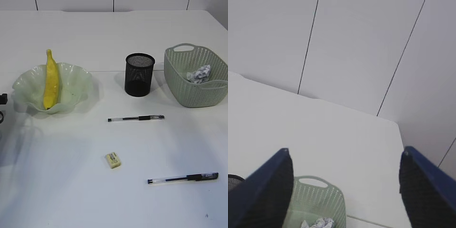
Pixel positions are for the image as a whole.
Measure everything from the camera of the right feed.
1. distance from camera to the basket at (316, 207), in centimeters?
58.1 cm
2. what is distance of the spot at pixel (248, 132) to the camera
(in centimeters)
78.1 cm
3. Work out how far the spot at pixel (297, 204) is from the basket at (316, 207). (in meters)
0.046 m
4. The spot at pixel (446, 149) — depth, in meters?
1.160 m
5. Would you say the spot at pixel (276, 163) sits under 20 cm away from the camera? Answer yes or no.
Yes
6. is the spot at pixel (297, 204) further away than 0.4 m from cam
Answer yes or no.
Yes
